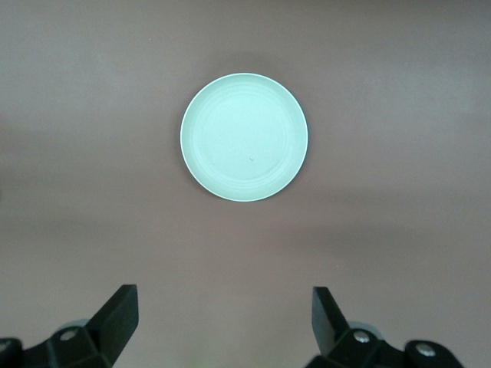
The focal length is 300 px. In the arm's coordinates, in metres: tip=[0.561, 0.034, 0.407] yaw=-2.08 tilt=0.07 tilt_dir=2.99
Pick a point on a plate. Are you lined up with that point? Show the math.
Plate: at (244, 137)
Where the gripper would land: (234, 178)
Gap right in the picture ≈ 0.019 m
Gap up in the picture ≈ 0.076 m
Picture right, in the arm's axes = (cos(yaw), sin(yaw)) = (cos(-2.08), sin(-2.08)) = (-0.487, -0.873)
Picture up, in the arm's axes = (-sin(yaw), cos(yaw)) = (0.873, -0.487)
Move = gap right × picture right + gap up × picture up = 0.019 × (-0.487, -0.873) + 0.076 × (0.873, -0.487) = (0.057, -0.054) m
Target = tip + move = (0.561, 0.034) + (0.057, -0.054) = (0.618, -0.020) m
Length of the move = √(0.057² + (-0.054)²) = 0.079 m
Lined up (within 0.02 m)? 0.079 ≥ 0.02, so no
